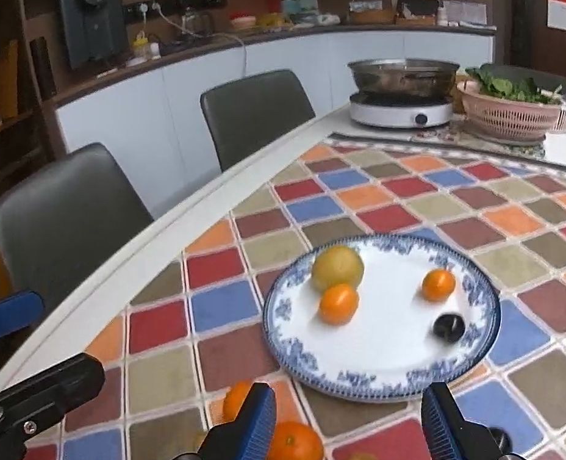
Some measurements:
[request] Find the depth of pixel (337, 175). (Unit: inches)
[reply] Approximately 25 inches.
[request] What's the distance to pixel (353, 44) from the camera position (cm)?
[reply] Roughly 187 centimeters.
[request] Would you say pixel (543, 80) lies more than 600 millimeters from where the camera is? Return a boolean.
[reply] True
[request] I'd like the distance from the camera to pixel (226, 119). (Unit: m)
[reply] Looks like 0.94 meters.
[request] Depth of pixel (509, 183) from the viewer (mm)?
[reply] Approximately 528 millimeters.
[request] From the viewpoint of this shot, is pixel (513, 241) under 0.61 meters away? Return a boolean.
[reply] True
